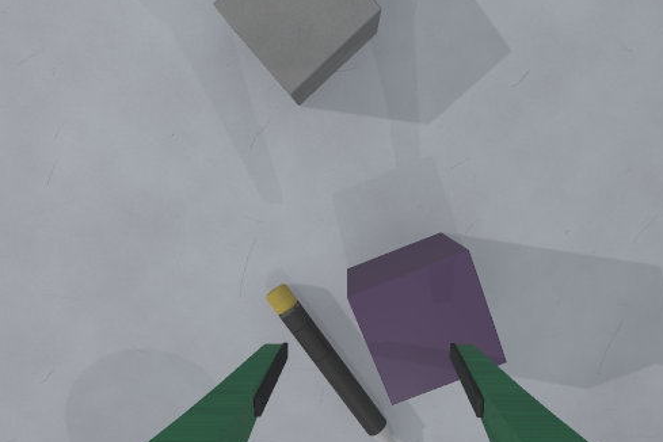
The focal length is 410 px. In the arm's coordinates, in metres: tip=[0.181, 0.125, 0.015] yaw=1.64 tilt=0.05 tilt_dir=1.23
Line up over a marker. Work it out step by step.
Marker: at (331, 365)
Spot straight below the gripper: (366, 331)
Gap right in the image ~ -0.015 m
Gap up in the image ~ -0.029 m
Image right, in the arm's axes = (cos(yaw), sin(yaw)) = (cos(1.64), sin(1.64)) = (-0.069, 0.998)
Image up, in the arm's axes = (-sin(yaw), cos(yaw)) = (-0.998, -0.069)
Move = gap right * image right + gap up * image up = -0.015 * (-0.069, 0.998) + (-0.029) * (-0.998, -0.069) = (0.030, -0.013) m
Target = tip + move = (0.181, 0.125) + (0.030, -0.013) = (0.211, 0.112) m
Distance to move = sqrt(0.030**2 + (-0.013)**2) = 0.033 m
Lined up before the move (within 0.02 m)? 0.033 >= 0.02, so no
